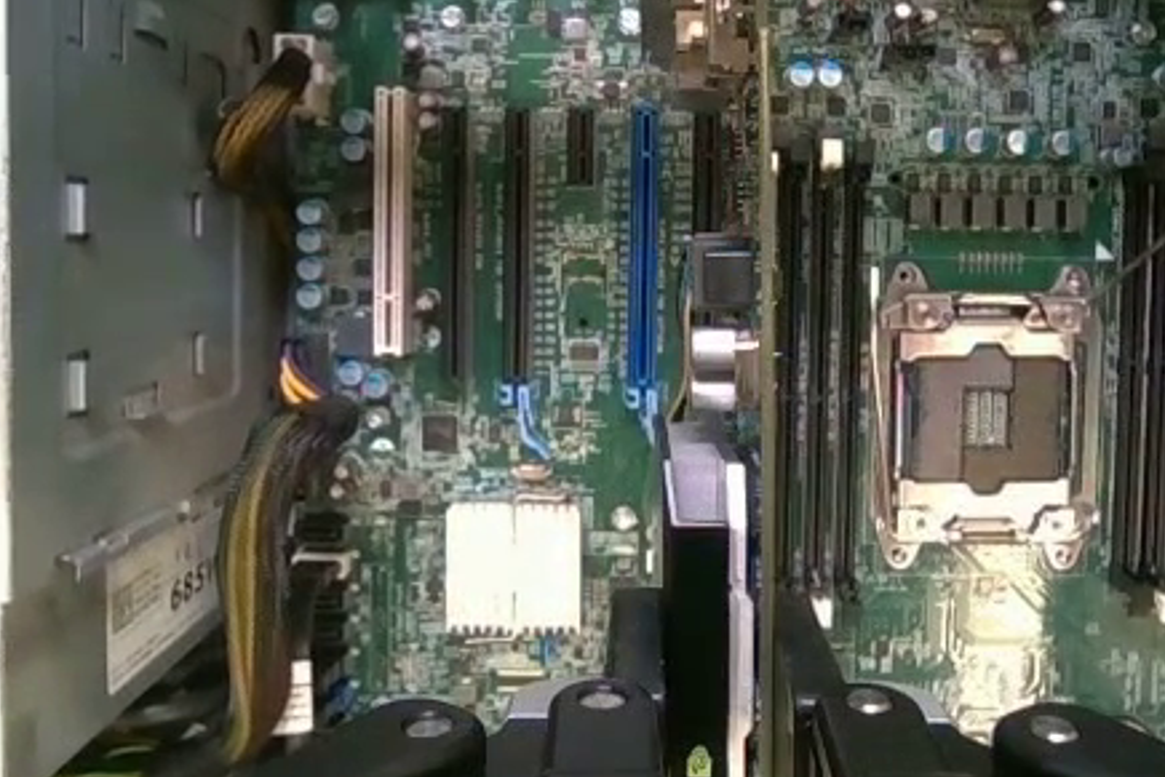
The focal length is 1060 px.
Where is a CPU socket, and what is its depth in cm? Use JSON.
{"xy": [984, 375], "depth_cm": 35.0}
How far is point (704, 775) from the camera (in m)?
0.149
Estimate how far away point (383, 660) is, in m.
0.355
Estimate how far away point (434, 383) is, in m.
0.350
